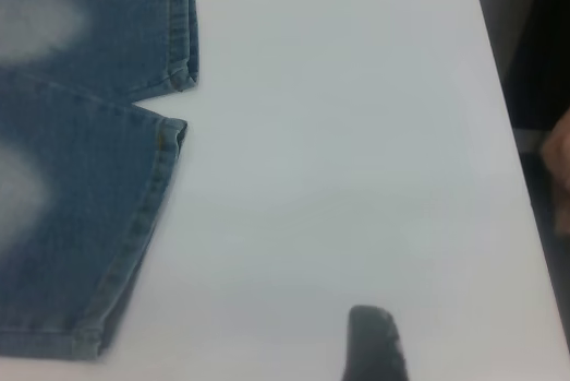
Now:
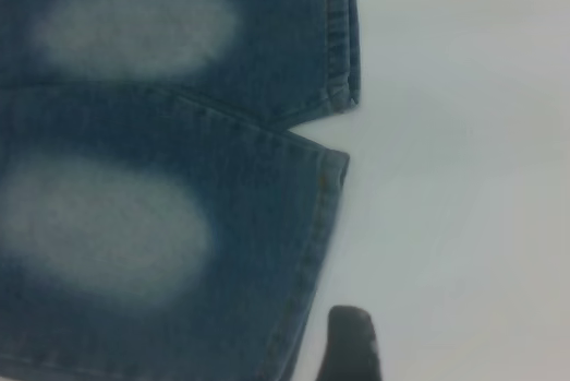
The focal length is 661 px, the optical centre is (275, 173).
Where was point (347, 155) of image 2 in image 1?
[185, 122]
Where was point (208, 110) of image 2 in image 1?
[51, 87]
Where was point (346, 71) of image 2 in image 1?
[185, 57]
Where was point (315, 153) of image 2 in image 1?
[155, 119]
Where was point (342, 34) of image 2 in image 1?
[183, 30]
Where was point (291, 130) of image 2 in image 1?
[133, 104]
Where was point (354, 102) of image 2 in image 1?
[193, 80]
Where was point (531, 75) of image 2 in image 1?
[344, 61]
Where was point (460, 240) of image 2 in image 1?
[287, 186]
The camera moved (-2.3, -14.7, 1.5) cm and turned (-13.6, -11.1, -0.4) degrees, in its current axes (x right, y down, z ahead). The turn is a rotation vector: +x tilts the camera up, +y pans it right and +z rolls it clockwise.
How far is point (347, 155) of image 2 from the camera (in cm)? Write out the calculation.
In image 1: (185, 122)
Lens distortion: small
Corrected for the turn = (185, 122) rotated by (13.6, 11.1, 0.4) degrees = (314, -42)
Disparity in y = -42 - 155 = -197 px
Pixels from centre = -42 - 173 = -215 px
Depth = (focal length * move down - pixels from centre * move ahead) / disparity = (661 * (-14.7) - (-215) * 1.5) / (-197) = (-9716.7 - (-322.5)) / (-197) = -9394.2 / (-197) = 47.7 cm
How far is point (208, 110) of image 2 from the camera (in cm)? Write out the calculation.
In image 1: (51, 87)
Lens distortion: small
Corrected for the turn = (51, 87) rotated by (13.6, 11.1, 0.4) degrees = (179, -74)
Disparity in y = -74 - 110 = -184 px
Pixels from centre = -74 - 173 = -247 px
Depth = (focal length * move down - pixels from centre * move ahead) / disparity = (661 * (-14.7) - (-247) * 1.5) / (-184) = (-9716.7 - (-370.5)) / (-184) = -9346.2 / (-184) = 50.8 cm
